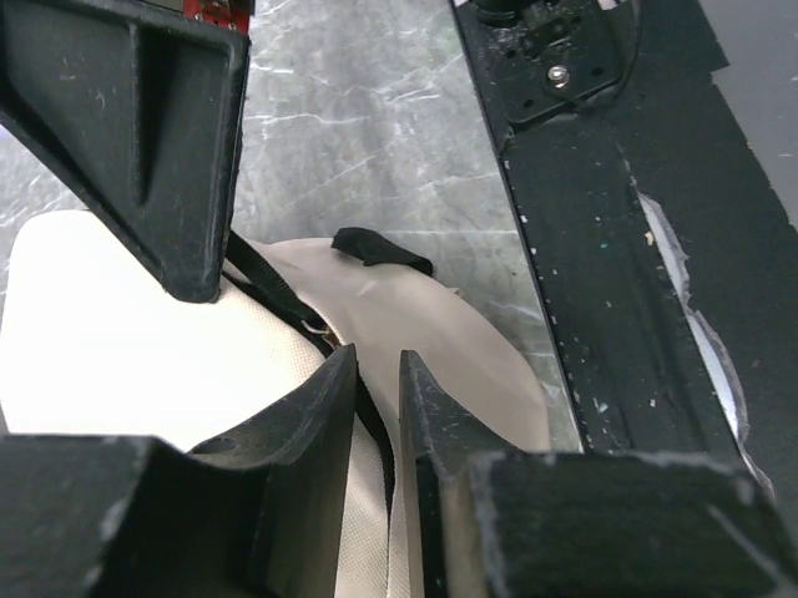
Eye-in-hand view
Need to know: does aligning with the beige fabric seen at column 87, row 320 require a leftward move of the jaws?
Yes
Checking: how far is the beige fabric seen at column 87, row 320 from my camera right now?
199 millimeters
